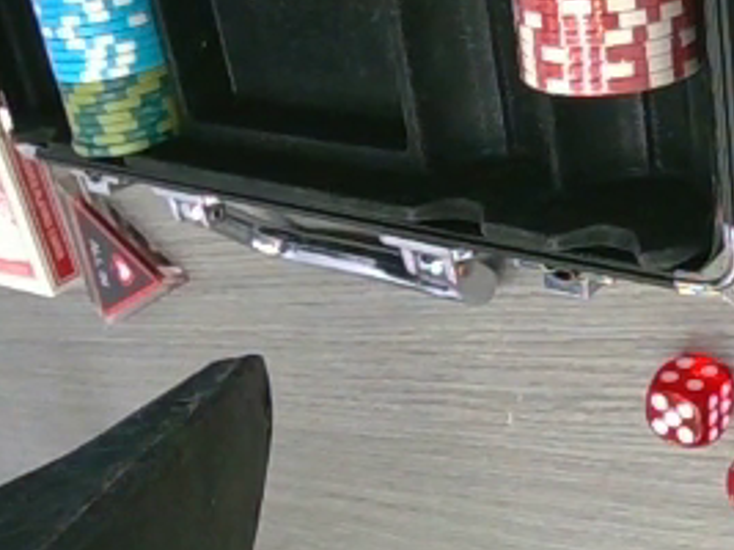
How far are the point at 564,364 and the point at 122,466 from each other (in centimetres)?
25.1

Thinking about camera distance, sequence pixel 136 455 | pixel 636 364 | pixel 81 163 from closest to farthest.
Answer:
1. pixel 136 455
2. pixel 636 364
3. pixel 81 163

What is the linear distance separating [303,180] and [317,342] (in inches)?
4.35

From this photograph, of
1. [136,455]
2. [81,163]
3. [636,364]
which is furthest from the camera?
[81,163]

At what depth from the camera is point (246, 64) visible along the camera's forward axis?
0.38 metres

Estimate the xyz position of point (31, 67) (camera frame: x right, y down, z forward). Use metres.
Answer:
(-0.116, -0.073, 0.438)

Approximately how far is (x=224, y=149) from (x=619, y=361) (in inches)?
5.29

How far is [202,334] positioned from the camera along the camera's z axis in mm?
487

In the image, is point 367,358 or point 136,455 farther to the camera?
point 367,358

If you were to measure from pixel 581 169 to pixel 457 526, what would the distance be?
18.0 centimetres

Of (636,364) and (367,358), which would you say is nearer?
(636,364)

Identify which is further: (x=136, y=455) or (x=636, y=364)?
(x=636, y=364)

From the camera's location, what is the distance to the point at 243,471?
13.9 cm

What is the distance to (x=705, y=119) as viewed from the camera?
0.25m

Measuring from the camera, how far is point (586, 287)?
0.934ft

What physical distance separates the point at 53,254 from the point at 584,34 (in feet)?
1.10

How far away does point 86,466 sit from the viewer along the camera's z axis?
11.0 cm

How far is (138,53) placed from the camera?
1.214ft

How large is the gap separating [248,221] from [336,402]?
0.08 meters

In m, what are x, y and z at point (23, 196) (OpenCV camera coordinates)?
(-0.137, -0.032, 0.506)

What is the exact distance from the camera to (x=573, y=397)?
35.0 cm

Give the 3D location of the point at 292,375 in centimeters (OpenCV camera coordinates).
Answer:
(-2.6, 3.7, 45.1)

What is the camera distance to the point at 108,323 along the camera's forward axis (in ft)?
1.76
